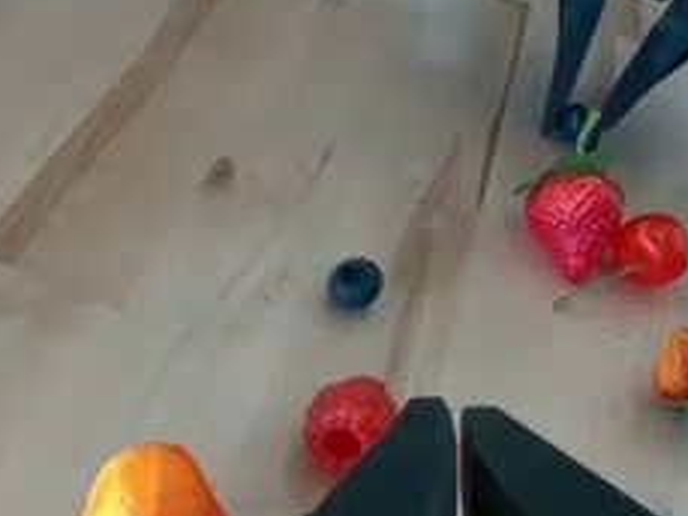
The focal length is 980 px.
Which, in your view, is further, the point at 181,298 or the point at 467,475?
the point at 181,298

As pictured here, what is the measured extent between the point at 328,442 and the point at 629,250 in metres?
0.136

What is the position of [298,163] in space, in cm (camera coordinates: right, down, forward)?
(-1.5, -3.2, 33.4)

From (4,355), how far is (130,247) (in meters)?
0.052

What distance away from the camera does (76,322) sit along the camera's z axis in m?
0.264

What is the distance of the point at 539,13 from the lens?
449 millimetres

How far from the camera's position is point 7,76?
329 millimetres

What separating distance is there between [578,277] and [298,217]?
0.095 m

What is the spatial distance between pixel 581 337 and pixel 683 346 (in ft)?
0.105

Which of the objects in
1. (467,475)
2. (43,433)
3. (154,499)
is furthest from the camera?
(43,433)

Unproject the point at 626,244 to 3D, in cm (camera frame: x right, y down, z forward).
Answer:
(9.5, -0.4, 32.6)

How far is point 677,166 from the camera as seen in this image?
392 mm

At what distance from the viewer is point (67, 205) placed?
0.966ft

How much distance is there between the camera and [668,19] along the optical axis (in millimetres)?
347

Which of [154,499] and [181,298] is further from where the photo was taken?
[181,298]

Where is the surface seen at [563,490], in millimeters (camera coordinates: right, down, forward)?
(18, 20, 81)

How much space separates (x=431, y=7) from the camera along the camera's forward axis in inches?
16.92

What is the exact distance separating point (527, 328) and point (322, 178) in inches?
3.37

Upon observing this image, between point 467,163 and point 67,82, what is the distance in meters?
0.144

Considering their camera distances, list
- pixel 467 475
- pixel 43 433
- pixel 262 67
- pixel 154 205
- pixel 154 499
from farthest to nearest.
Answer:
pixel 262 67 → pixel 154 205 → pixel 43 433 → pixel 154 499 → pixel 467 475

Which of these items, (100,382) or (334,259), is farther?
(334,259)

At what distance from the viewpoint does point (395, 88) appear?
0.380 m

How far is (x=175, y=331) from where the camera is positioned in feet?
0.887
